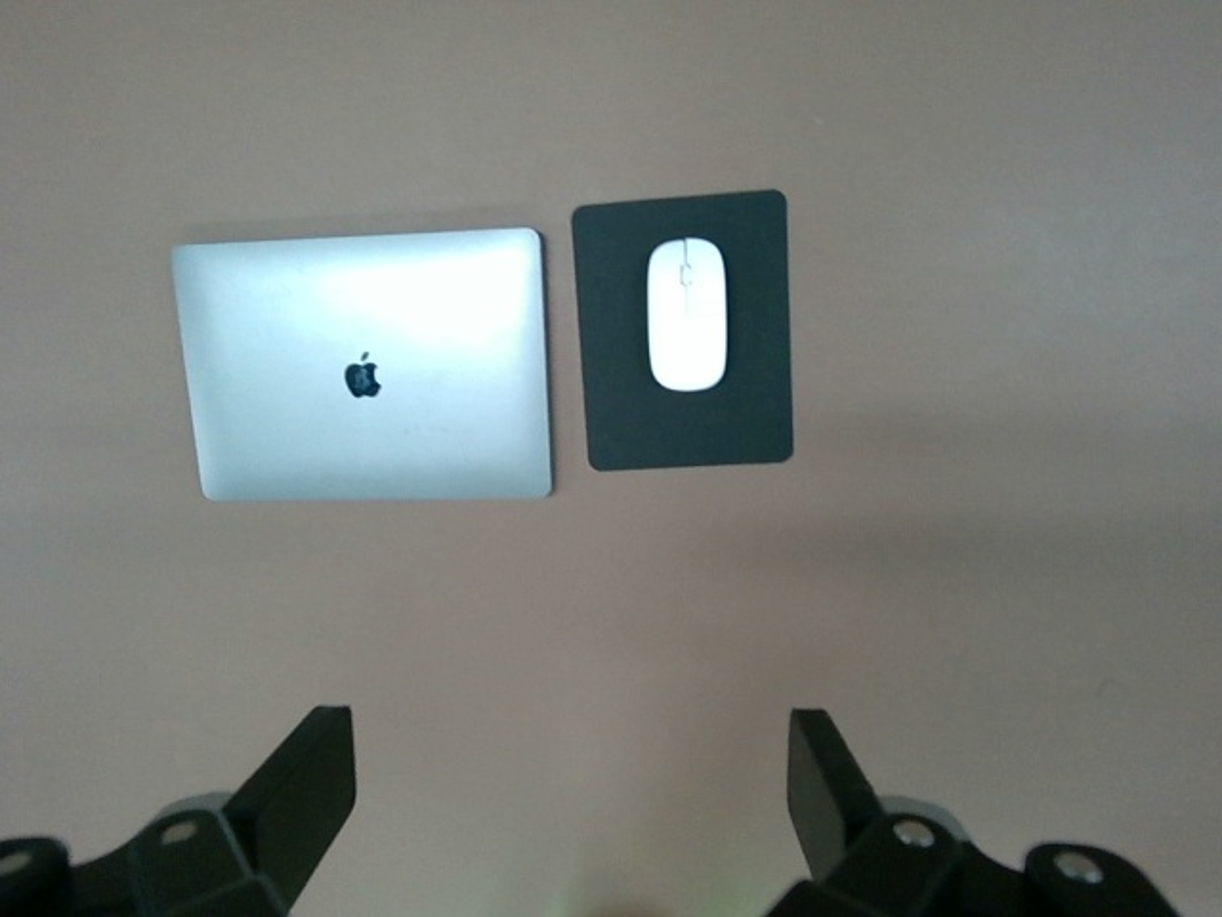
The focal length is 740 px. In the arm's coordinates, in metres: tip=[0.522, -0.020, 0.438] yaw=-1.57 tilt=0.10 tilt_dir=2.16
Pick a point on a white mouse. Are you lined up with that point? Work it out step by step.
White mouse: pixel (684, 291)
Where the gripper would land: (652, 463)
Gap right in the image: about 0.027 m
Gap up in the image: about 0.135 m
Image right, in the arm's axes = (cos(yaw), sin(yaw)) = (cos(-1.57), sin(-1.57)) = (0.001, -1.000)
Image up, in the arm's axes = (-sin(yaw), cos(yaw)) = (1.000, 0.001)
Move = gap right * image right + gap up * image up = 0.027 * (0.001, -1.000) + 0.135 * (1.000, 0.001) = (0.135, -0.027) m
Goal = tip + move = (0.522, -0.020) + (0.135, -0.027) = (0.657, -0.047) m
Length of the move = sqrt(0.135^2 + (-0.027)^2) = 0.138 m
Lined up (within 0.02 m)? 0.138 >= 0.02, so no
